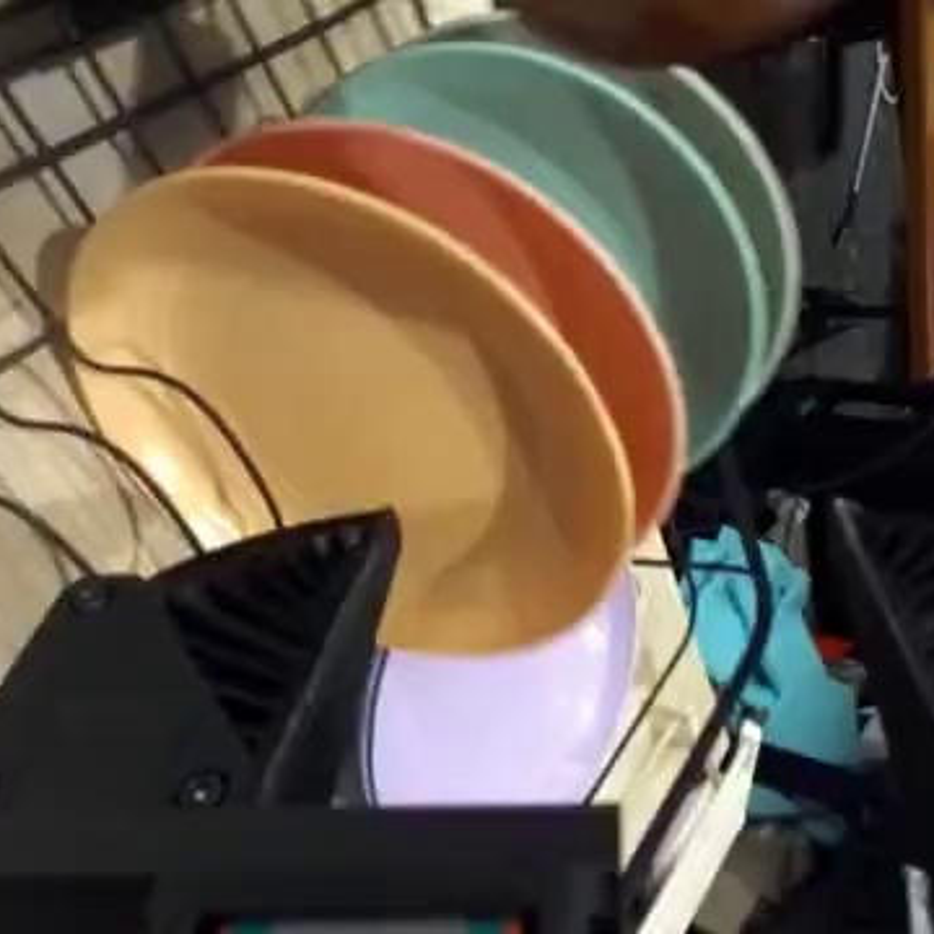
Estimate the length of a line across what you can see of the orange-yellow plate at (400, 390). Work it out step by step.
Actual size: about 16.2 cm
Opposite edges: (158, 180), (591, 605)
Apparent size = sqrt((591 - 158)^2 + (605 - 180)^2) = 607 px
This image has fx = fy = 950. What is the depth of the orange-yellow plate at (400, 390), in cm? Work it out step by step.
Depth = focal length * actual size / apparent size = 950 * 16.2 / 607 = 25.4 cm
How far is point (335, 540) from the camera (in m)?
0.18
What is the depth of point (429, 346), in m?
0.26
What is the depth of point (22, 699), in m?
0.14
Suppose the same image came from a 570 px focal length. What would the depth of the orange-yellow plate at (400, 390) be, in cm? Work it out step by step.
Depth = focal length * actual size / apparent size = 570 * 16.2 / 607 = 15.2 cm
